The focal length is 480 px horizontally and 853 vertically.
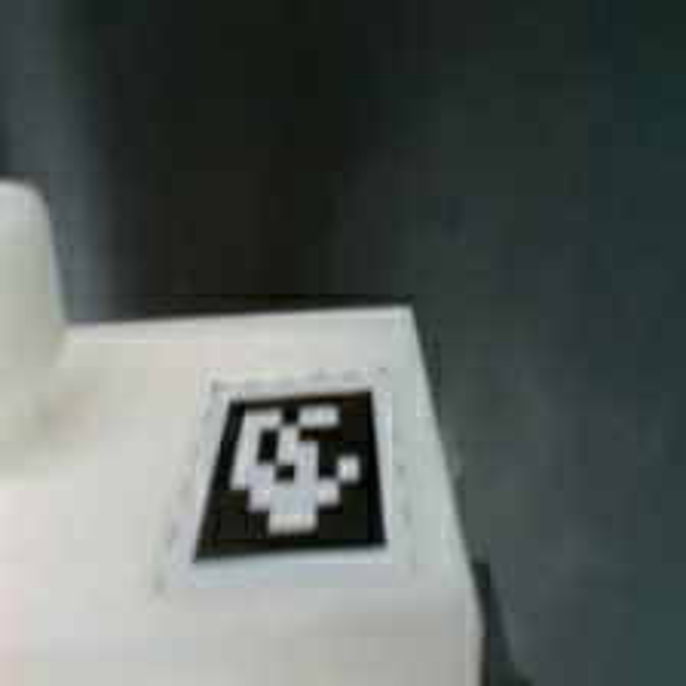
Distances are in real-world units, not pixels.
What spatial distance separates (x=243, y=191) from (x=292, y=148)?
0.048 ft

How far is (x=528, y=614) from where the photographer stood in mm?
155

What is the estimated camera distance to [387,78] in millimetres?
122

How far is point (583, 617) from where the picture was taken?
0.507 ft

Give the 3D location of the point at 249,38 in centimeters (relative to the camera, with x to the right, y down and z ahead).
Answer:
(-2.4, -4.2, 12.0)

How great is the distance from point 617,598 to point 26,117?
187 mm

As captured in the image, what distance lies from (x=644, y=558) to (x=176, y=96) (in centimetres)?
15.6

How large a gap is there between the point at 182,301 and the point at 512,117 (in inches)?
3.63

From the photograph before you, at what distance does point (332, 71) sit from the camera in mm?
122

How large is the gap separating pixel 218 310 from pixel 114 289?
0.028 m

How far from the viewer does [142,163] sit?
4.97 inches

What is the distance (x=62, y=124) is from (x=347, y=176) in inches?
2.88

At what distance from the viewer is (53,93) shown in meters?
0.123

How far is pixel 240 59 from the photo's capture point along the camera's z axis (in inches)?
4.77

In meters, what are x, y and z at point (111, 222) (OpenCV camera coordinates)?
(-0.063, -0.017, 0.129)

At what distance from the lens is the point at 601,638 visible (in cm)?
15.6

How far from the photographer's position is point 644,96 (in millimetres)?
123

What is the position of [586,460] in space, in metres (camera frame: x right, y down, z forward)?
(0.071, 0.020, 0.144)
